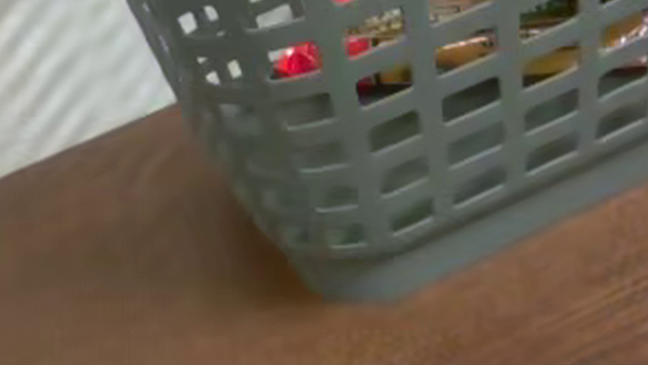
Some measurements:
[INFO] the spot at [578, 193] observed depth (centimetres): 37.2
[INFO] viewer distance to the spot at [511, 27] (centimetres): 28.6
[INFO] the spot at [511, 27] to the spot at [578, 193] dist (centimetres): 11.8
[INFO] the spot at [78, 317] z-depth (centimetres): 40.2
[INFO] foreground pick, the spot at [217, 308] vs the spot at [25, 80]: spot at [217, 308]
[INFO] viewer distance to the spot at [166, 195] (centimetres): 49.4
